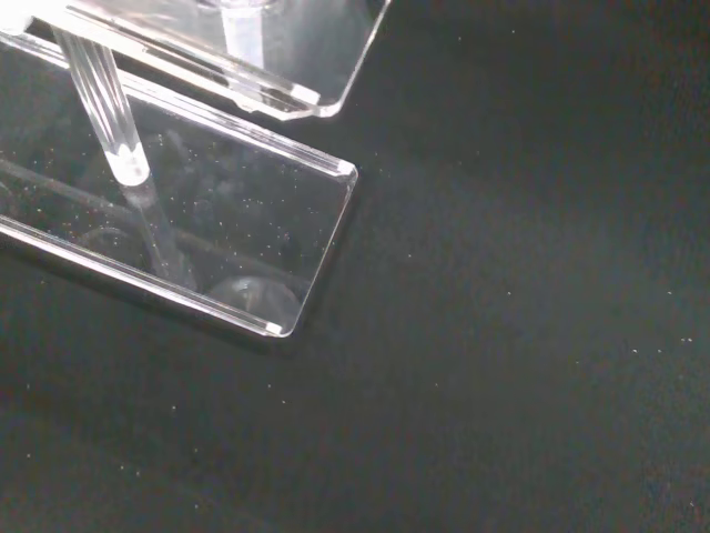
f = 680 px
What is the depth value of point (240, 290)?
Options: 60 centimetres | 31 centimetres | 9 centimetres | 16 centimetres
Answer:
31 centimetres
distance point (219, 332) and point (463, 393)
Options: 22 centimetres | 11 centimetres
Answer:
11 centimetres
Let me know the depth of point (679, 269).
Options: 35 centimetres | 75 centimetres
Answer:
35 centimetres
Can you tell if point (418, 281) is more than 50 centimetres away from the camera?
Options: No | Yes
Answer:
No
